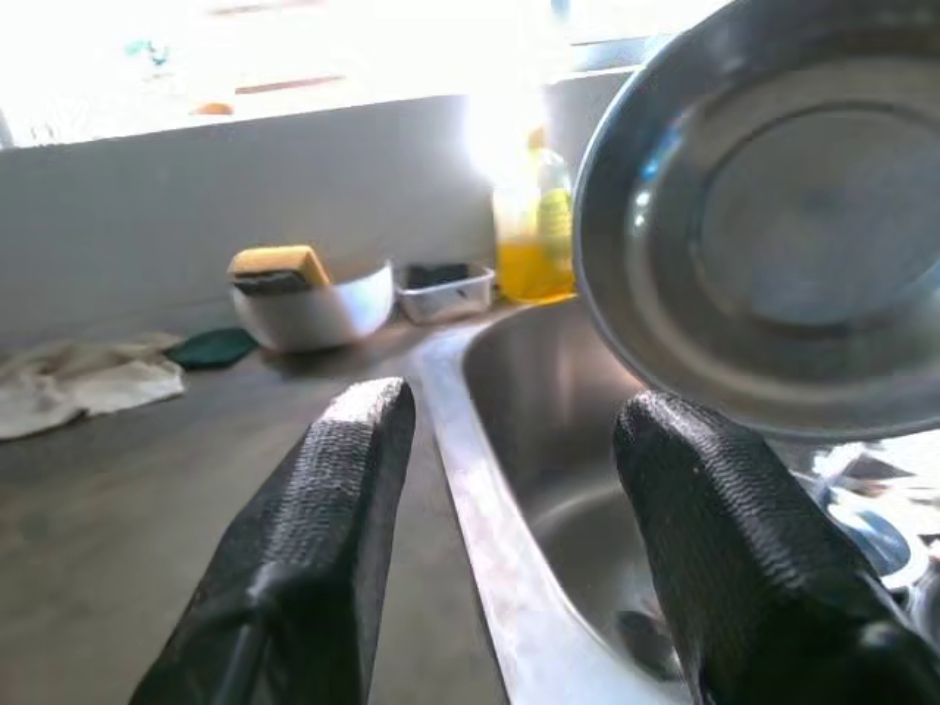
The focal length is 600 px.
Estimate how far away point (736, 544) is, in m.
0.064
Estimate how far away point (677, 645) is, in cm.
7.9
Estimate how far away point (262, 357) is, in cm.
51.7
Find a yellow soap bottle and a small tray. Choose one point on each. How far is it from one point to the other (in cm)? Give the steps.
Yellow soap bottle: at (536, 226), depth ~ 54.9 cm
Small tray: at (448, 287), depth ~ 53.3 cm
Gap across the image ~ 9.8 cm
Depth gap = 54.9 - 53.3 = 1.6 cm
Distance = sqrt(gap across the image**2 + depth gap**2) = sqrt(9.8**2 + 1.6**2) = 9.9 cm
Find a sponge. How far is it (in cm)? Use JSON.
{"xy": [284, 262], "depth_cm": 46.4}
